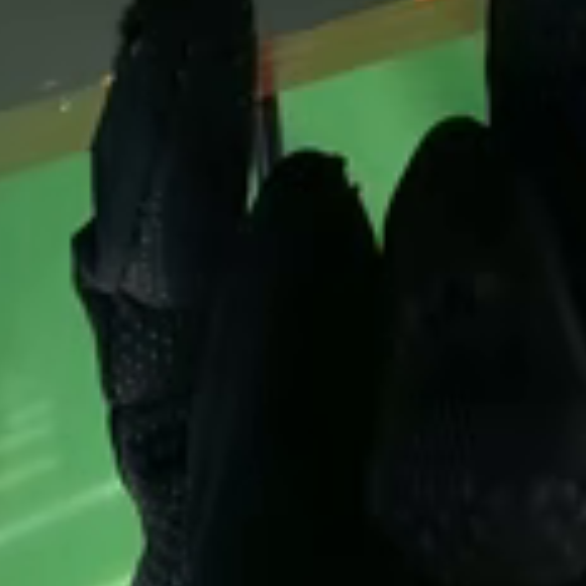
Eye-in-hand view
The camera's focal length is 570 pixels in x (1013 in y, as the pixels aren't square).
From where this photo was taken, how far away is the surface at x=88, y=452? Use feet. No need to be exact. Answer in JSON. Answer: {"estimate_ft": 4}
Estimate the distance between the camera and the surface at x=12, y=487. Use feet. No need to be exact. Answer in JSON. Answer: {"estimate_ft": 4}
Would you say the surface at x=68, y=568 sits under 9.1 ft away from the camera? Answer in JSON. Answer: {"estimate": true}
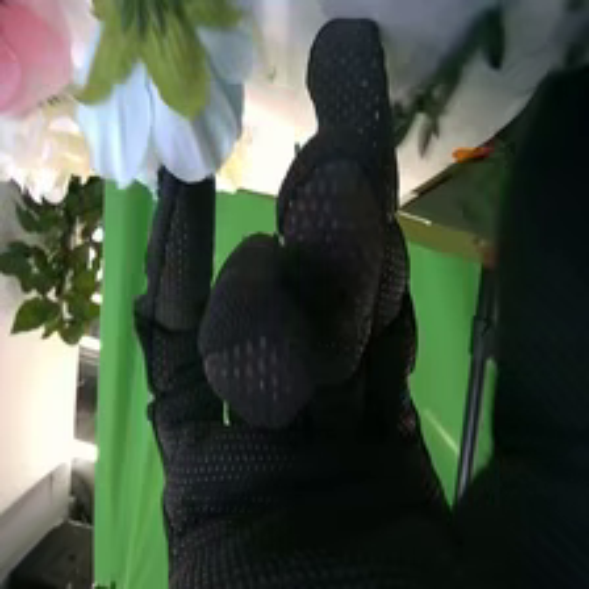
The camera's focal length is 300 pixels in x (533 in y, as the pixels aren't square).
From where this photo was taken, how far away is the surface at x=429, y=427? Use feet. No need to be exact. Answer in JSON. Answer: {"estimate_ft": 4}
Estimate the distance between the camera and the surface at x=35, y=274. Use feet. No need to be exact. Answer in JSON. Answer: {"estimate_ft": 7}
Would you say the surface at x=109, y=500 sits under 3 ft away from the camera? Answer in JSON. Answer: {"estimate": false}
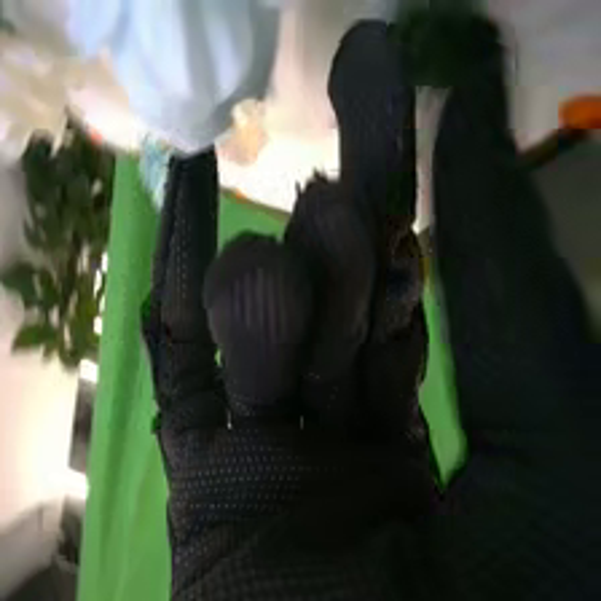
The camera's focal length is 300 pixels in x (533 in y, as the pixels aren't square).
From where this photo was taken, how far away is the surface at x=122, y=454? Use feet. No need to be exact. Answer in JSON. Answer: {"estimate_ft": 4}
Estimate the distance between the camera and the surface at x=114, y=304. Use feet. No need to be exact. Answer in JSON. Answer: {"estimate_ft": 4}
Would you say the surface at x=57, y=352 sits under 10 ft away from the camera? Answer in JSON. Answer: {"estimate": true}
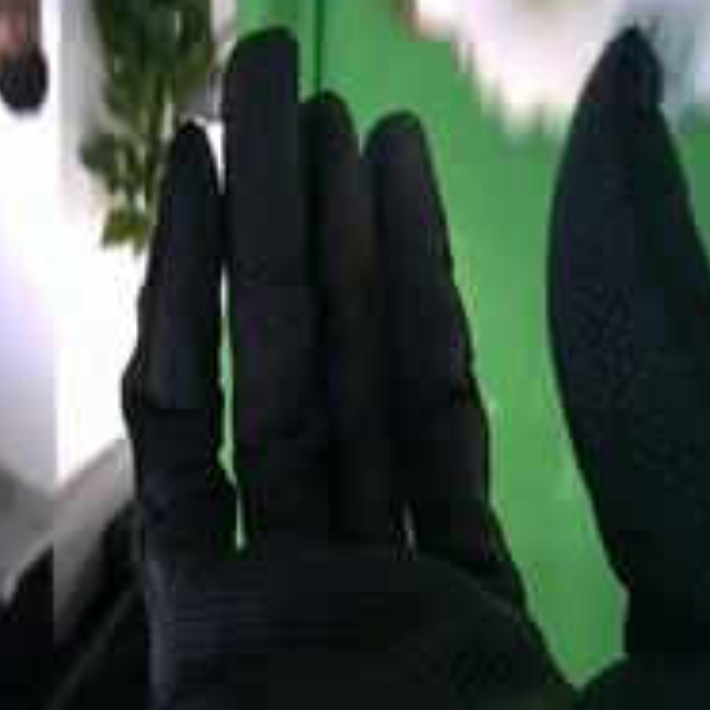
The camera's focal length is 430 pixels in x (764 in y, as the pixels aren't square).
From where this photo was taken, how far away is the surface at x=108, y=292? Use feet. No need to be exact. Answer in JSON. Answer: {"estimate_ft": 9}
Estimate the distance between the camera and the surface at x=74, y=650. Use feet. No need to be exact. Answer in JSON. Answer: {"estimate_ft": 9}
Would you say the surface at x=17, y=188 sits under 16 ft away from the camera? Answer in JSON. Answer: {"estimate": true}
